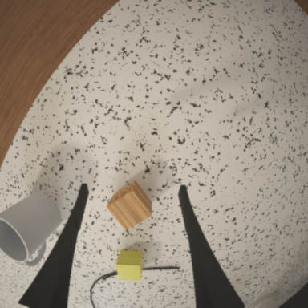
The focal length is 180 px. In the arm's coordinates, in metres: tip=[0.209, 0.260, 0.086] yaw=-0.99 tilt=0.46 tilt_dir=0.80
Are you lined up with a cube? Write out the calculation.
Cube: pixel (130, 205)
Going straight down, the gripper lands at: (141, 166)
Error right in the picture ≈ -0.009 m
Error up in the picture ≈ -0.041 m
Picture right, in the arm's axes = (cos(yaw), sin(yaw)) = (cos(-0.99), sin(-0.99)) = (0.549, -0.836)
Picture up, in the arm's axes = (-sin(yaw), cos(yaw)) = (0.836, 0.549)
Move = error right × picture right + error up × picture up = -0.009 × (0.549, -0.836) + (-0.041) × (0.836, 0.549) = (-0.039, -0.015) m
Goal = tip + move = (0.209, 0.260) + (-0.039, -0.015) = (0.170, 0.245) m
Length of the move = √((-0.039)² + (-0.015)²) = 0.042 m
Lined up (within 0.02 m)? 0.042 ≥ 0.02, so no
